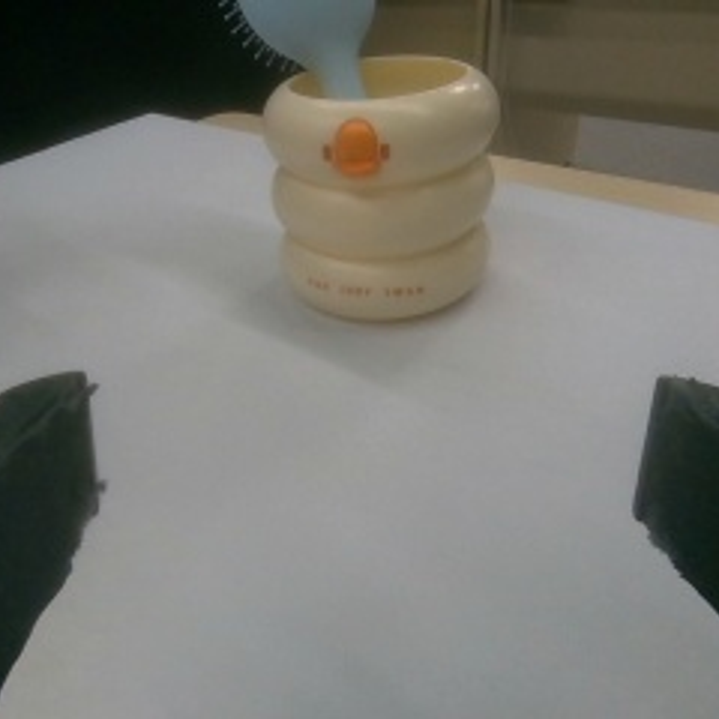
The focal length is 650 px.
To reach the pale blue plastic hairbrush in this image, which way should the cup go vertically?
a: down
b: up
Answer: b
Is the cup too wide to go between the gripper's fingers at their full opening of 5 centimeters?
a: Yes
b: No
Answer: a
